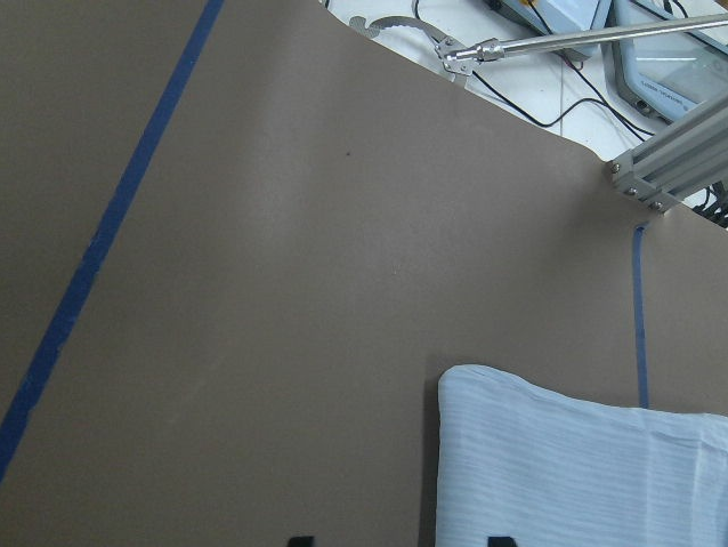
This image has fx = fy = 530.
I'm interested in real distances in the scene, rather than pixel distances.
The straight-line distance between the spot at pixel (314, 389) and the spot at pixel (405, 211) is 146 millimeters.
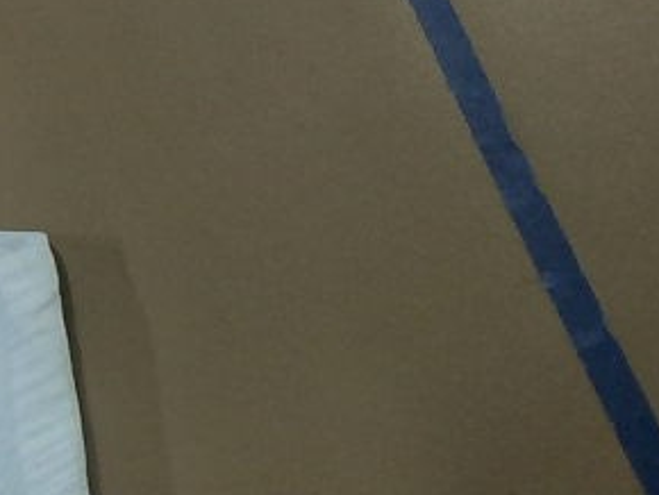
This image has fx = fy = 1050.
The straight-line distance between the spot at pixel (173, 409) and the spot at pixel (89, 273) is 47 millimeters.
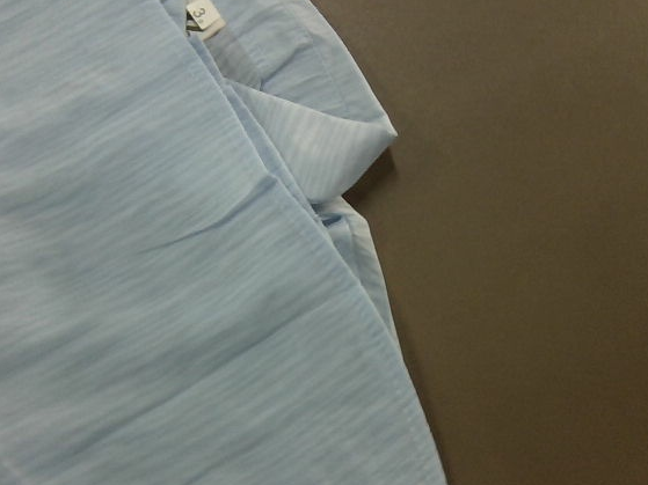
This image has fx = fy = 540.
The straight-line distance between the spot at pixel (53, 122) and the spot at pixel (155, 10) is 73 millimeters.
